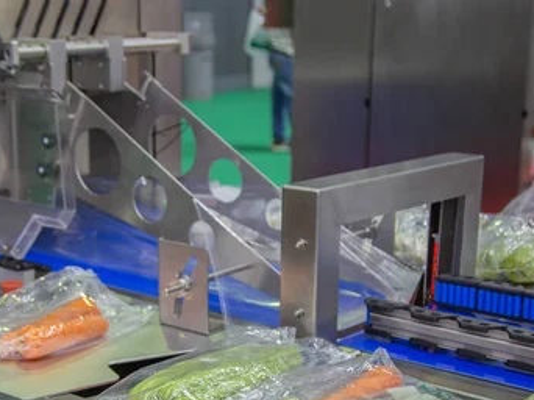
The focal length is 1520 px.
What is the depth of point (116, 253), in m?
2.777
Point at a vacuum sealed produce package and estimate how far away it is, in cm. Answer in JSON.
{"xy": [210, 391], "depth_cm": 196.7}
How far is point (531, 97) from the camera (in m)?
3.741
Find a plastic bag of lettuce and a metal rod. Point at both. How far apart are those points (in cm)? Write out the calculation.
Plastic bag of lettuce: at (528, 236), depth ≈ 259.6 cm
Metal rod: at (102, 47), depth ≈ 276.1 cm
Difference across the image ≈ 81.4 cm
Depth difference = 276.1 - 259.6 = 16.5 cm
Distance = √(difference across the image² + depth difference²) = √(81.4² + 16.5²) = 83.1 cm
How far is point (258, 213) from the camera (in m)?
2.827
